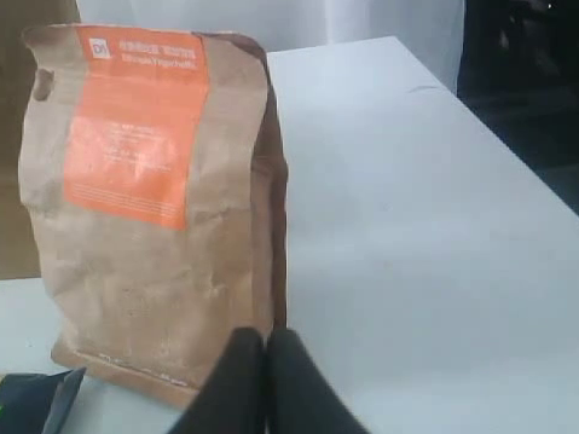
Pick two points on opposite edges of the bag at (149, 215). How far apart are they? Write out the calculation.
True span: about 13.4 cm
Edges: (30, 214), (284, 217)
Apparent span = sqrt((284 - 30)^2 + (217 - 214)^2) = 254 px
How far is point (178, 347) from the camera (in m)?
0.305
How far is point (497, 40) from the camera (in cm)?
224.9
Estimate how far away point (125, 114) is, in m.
0.273
